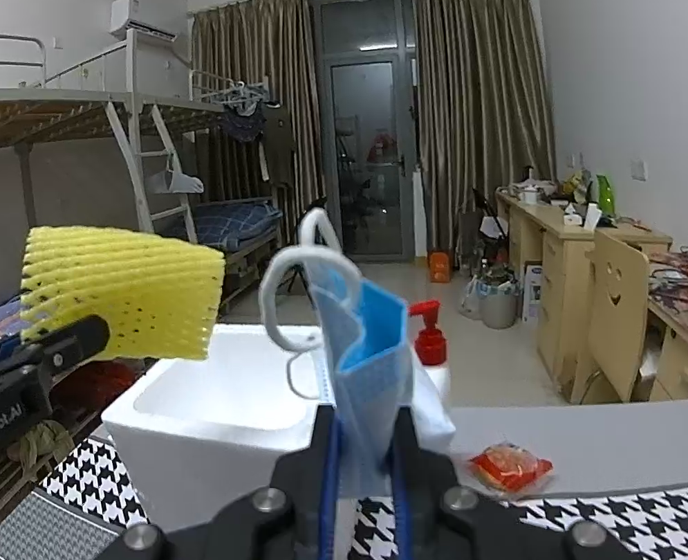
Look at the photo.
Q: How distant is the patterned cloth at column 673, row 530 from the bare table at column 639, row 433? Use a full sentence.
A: Measured in 3D, the distance from the bare table at column 639, row 433 to the patterned cloth at column 673, row 530 is 0.17 m.
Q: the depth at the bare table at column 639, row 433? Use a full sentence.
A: In this image, the depth of the bare table at column 639, row 433 is roughly 0.41 m.
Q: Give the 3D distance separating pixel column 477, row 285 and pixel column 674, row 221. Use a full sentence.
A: The 3D distance between pixel column 477, row 285 and pixel column 674, row 221 comes to 1.29 m.
